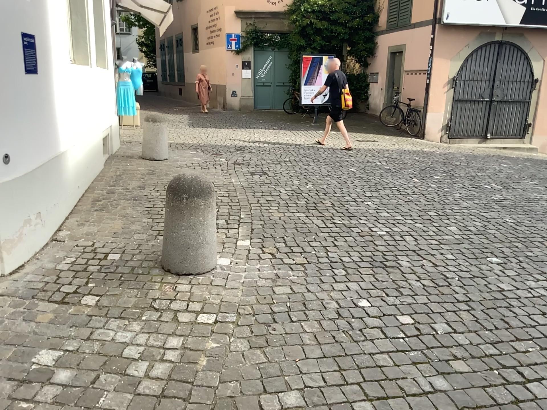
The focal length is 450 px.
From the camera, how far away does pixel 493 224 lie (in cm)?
480

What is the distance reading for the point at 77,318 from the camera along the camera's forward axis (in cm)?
253

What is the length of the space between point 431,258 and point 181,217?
2063 millimetres

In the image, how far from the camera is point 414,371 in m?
2.27

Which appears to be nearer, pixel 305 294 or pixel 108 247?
pixel 305 294

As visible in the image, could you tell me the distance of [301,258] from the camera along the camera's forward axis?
139 inches

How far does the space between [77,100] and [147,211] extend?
1.40 m

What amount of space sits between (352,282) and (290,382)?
1207mm

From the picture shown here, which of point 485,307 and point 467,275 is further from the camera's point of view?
point 467,275

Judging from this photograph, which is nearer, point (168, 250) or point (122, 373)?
point (122, 373)

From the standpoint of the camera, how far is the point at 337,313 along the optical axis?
2744 mm

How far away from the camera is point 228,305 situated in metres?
2.76

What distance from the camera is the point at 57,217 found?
12.2 ft

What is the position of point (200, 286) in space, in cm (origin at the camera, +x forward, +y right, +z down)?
(298, -45, 53)

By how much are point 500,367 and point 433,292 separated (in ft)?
2.61

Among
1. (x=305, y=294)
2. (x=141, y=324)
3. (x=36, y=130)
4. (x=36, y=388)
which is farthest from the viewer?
(x=36, y=130)

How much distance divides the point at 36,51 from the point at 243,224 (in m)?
2.17

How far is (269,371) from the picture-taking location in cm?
218

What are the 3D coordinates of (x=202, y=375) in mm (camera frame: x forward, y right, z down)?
(2133, -310, 801)

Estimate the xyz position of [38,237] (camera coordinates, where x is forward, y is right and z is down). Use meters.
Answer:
(3.27, -1.66, 0.23)

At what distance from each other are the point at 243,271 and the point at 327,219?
151 centimetres

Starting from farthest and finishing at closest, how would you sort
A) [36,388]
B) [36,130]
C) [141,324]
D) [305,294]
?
[36,130]
[305,294]
[141,324]
[36,388]

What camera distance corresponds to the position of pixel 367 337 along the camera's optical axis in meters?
2.53
